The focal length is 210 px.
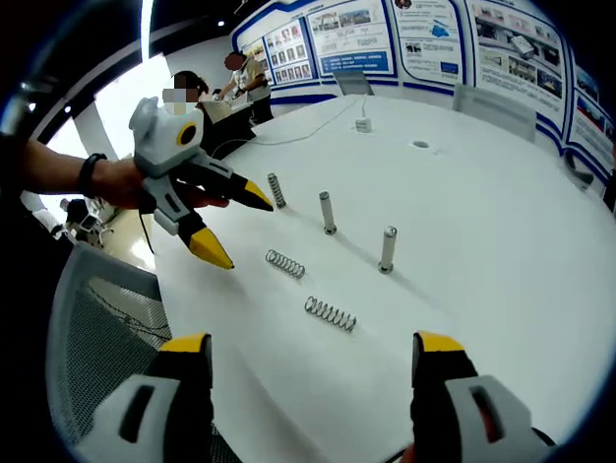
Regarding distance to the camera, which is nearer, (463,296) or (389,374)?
(389,374)

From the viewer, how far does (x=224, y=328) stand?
0.647ft

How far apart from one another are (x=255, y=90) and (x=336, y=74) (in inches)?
40.03

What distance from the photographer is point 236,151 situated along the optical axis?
0.612 meters

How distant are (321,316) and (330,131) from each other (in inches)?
20.68

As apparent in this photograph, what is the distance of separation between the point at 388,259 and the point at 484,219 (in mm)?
188

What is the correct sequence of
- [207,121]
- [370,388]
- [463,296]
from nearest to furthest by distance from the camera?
1. [370,388]
2. [463,296]
3. [207,121]

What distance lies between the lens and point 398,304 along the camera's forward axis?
17.9cm

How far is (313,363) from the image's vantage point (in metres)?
0.157

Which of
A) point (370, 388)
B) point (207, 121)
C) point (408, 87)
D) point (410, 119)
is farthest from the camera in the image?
point (408, 87)

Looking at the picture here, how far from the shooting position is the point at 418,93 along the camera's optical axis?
1.544 m

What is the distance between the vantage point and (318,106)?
871 millimetres

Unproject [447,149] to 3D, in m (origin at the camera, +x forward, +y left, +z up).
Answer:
(0.383, -0.328, 0.199)

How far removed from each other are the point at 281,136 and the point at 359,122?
254mm

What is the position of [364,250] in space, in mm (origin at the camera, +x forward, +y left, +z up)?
(236, -66, -22)

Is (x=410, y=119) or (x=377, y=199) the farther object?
(x=410, y=119)

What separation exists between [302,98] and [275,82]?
75.9 cm

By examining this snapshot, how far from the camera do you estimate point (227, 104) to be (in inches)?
35.31

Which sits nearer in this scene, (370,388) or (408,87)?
(370,388)

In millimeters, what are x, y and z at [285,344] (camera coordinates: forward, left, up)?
(175, 22, -106)

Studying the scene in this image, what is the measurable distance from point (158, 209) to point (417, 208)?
0.317m

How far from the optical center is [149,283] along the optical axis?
267 mm

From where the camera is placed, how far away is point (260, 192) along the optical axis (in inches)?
10.02
